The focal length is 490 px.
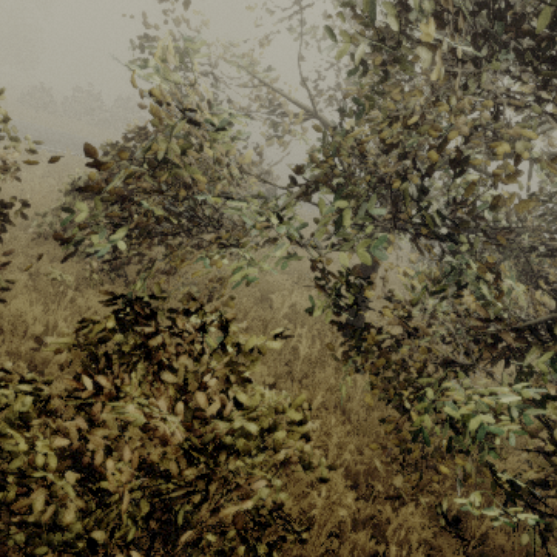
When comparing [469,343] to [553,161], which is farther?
[469,343]

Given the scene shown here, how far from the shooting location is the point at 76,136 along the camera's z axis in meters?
24.5

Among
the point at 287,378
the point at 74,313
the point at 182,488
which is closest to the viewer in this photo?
the point at 182,488

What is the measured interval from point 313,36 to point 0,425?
420 inches

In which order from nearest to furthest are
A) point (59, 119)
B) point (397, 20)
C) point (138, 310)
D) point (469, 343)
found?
point (138, 310), point (397, 20), point (469, 343), point (59, 119)

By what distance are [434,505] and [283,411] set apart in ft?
10.9

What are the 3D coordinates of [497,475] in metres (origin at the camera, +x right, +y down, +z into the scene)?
(1.88, 1.63, 4.39)

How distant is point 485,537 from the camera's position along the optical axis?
534 centimetres

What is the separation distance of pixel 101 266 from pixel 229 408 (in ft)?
22.6

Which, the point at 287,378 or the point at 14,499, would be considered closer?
the point at 14,499

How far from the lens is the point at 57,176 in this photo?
14059 mm

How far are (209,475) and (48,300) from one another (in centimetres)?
574

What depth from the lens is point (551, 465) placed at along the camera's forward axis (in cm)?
491

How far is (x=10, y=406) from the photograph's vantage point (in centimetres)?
286

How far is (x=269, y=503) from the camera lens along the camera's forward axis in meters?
2.78

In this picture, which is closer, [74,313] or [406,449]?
[406,449]

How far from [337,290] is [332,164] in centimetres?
138

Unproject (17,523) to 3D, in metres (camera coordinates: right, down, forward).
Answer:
(-1.60, 1.47, 3.43)

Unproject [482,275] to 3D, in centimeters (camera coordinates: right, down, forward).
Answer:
(211, -6, 502)

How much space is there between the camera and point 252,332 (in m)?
7.92

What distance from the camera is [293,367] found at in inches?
307

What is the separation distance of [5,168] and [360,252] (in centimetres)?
397
